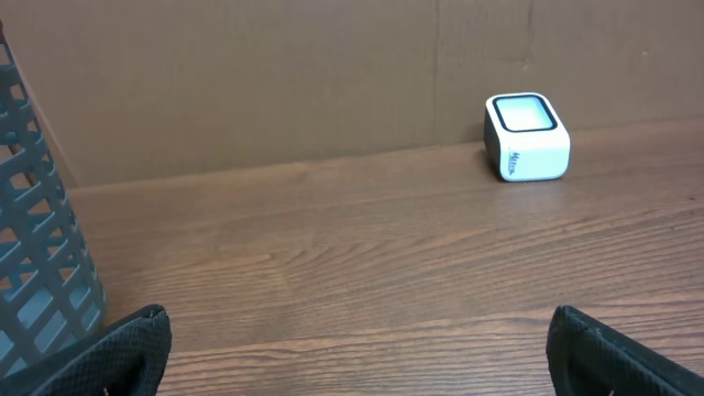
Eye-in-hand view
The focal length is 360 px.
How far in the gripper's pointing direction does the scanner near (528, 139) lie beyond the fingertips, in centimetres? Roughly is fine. I'd say 38 centimetres.
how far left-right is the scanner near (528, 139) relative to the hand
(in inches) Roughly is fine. 9 inches to the right, approximately.
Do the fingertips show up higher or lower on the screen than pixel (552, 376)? In the photo, the fingertips appear higher than pixel (552, 376).
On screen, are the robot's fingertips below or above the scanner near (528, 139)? In the picture, the robot's fingertips are below the scanner near (528, 139).
